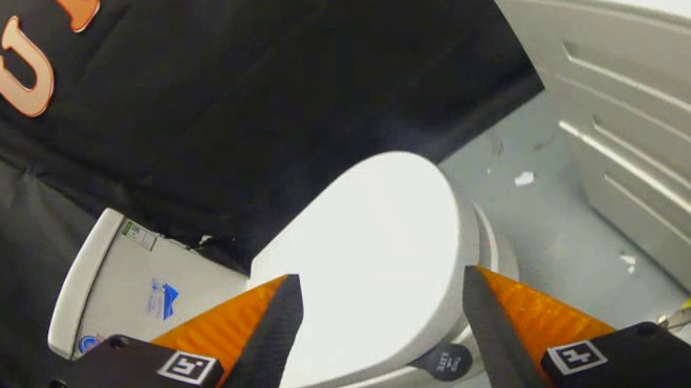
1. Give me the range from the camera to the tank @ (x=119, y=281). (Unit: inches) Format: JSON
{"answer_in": 18.7}
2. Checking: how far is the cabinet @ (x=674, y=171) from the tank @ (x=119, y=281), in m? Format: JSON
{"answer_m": 0.765}
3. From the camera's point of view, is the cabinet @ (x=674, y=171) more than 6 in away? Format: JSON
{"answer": true}
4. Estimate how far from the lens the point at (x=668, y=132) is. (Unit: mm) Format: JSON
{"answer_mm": 183}
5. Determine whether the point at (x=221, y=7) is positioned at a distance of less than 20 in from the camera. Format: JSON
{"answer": false}
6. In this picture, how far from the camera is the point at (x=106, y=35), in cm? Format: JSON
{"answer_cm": 70.3}
